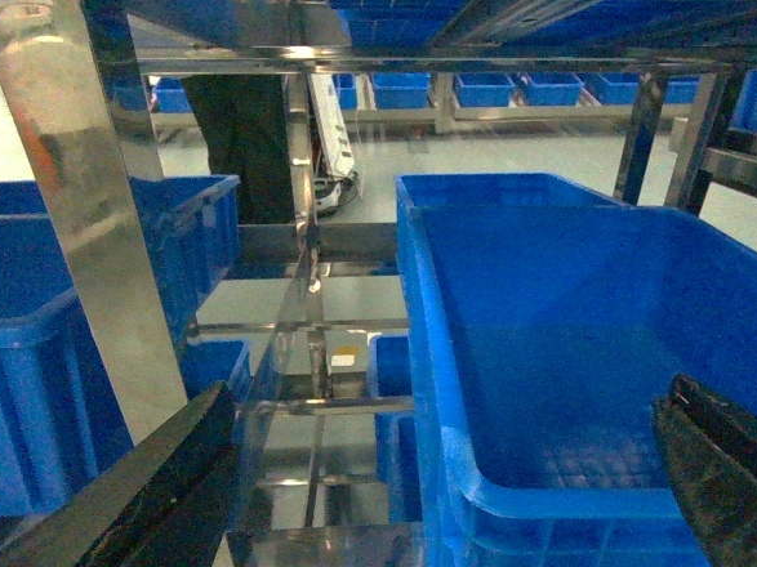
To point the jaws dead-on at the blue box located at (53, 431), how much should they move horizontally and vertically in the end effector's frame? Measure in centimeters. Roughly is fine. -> left by 26 cm, down by 22 cm
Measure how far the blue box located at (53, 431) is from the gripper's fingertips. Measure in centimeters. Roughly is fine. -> ~39 cm
